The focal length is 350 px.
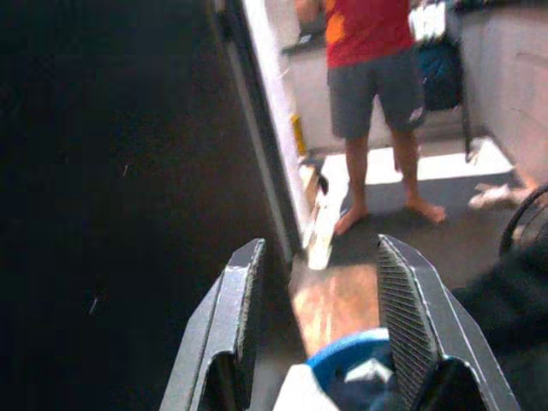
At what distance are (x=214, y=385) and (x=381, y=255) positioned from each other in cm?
5.9

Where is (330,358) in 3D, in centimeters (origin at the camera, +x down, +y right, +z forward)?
(22.3, 7.7, 50.5)

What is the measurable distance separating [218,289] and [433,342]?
0.048m

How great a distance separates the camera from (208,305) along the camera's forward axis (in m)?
0.080

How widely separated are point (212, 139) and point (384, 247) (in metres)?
0.321

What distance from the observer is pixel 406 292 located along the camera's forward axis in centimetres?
8.4

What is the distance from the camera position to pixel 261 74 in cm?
111.2

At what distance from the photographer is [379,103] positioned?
1.354 m

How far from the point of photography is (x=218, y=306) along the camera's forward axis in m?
0.079

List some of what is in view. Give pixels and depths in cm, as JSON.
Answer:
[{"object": "basket", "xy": [355, 355], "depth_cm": 51.8}]

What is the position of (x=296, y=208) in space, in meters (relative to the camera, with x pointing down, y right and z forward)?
(0.014, 0.074, 1.361)

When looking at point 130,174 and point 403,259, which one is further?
point 130,174

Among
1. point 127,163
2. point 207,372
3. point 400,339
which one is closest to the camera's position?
point 207,372

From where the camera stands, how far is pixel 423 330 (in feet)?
0.243

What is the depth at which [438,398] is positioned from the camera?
0.071m

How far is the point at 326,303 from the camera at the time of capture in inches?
48.07

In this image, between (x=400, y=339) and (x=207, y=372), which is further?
(x=400, y=339)
